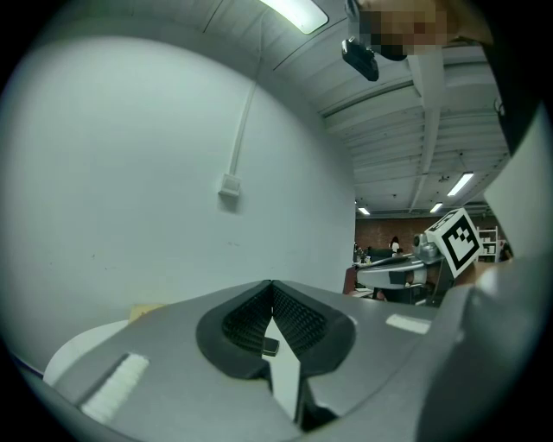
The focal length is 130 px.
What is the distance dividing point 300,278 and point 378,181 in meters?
3.094

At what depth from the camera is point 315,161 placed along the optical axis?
108.1 cm

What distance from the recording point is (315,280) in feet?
3.501

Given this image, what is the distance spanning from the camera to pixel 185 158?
1.480 feet

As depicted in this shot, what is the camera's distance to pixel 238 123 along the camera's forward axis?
0.597 m

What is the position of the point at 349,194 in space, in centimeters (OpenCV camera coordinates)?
(106.2, -35.3, 166.3)

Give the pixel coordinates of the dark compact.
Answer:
[270, 347]

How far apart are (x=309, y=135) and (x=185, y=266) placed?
1.320 metres

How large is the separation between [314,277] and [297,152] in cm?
103.7

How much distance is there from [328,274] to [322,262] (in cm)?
22.6

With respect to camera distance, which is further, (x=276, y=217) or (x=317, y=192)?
(x=317, y=192)

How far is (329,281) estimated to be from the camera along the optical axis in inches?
49.20

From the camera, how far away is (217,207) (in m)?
0.548

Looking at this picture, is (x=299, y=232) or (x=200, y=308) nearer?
(x=200, y=308)

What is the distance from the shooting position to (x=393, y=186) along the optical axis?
2.625 metres

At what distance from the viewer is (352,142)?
1628 mm

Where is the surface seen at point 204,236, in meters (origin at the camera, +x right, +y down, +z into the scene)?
(-0.294, 0.073, 0.511)
